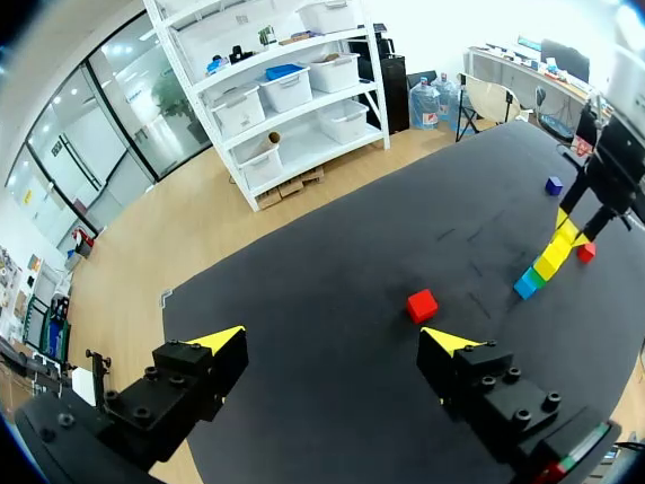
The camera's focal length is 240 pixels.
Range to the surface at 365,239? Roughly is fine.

It's 0.38m away.

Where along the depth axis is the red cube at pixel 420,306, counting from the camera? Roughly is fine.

Maybe 0.27m.

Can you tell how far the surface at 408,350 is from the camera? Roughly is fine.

Maybe 0.27m.

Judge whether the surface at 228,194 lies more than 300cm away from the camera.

no

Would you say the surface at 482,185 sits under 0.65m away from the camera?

yes

